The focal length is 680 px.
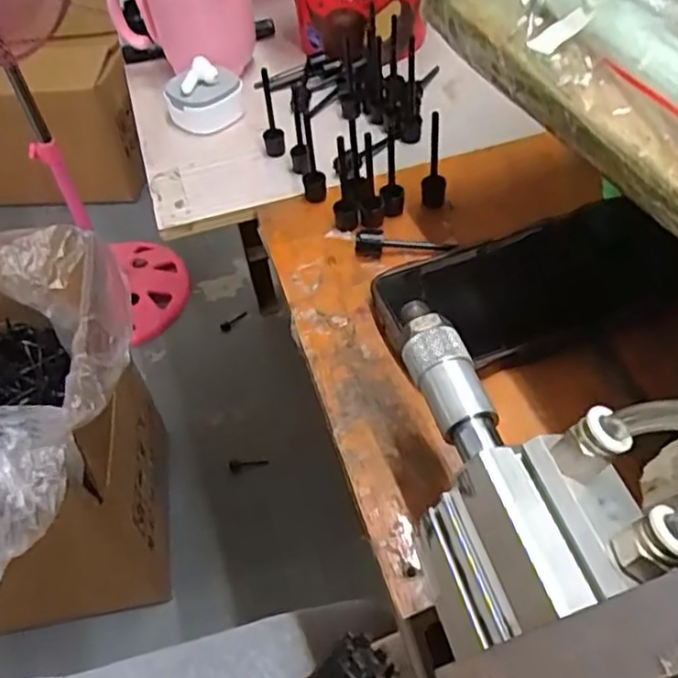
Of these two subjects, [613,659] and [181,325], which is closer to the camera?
[613,659]

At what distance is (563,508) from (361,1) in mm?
424

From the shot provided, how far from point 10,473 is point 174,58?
0.401 metres

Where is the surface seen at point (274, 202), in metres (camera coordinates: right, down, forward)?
(-0.043, -0.090, 0.440)

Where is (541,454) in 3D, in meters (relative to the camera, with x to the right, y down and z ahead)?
(0.061, 0.035, 0.207)

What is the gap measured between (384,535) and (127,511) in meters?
0.648

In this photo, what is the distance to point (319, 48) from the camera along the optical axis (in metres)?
0.532

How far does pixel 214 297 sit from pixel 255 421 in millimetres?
284

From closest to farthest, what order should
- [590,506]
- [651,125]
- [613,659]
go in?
[613,659] → [590,506] → [651,125]

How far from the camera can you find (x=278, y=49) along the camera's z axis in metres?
0.567

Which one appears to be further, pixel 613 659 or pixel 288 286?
pixel 288 286

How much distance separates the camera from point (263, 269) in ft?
4.113

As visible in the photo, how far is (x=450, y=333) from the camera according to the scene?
0.266 metres

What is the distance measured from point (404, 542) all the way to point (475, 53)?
0.720 feet

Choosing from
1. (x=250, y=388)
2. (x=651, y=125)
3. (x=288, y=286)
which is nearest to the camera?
(x=651, y=125)

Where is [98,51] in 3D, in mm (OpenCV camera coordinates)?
(-521, -621, 1420)

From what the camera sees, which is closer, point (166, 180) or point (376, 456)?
point (376, 456)

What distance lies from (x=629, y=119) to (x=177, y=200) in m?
0.299

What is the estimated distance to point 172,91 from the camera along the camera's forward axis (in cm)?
48.8

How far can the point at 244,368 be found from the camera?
128.6 centimetres

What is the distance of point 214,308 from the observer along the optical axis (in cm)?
134.6

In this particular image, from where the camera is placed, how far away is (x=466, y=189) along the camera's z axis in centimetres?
42.5

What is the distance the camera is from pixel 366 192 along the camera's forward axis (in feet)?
1.338
